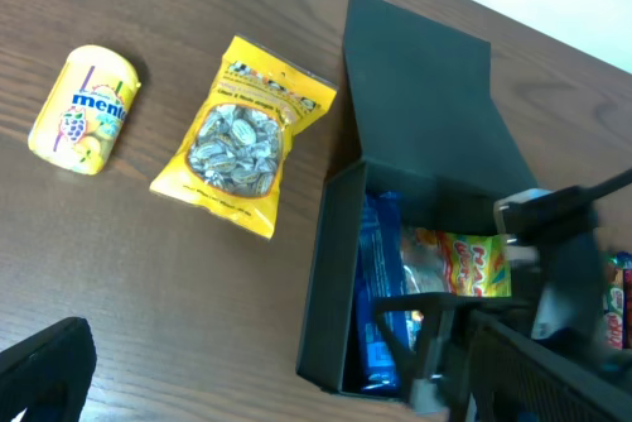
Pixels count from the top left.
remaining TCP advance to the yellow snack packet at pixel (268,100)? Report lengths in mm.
294 mm
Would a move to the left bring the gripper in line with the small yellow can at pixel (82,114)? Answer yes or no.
Yes
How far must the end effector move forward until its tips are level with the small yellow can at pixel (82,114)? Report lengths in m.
0.225 m
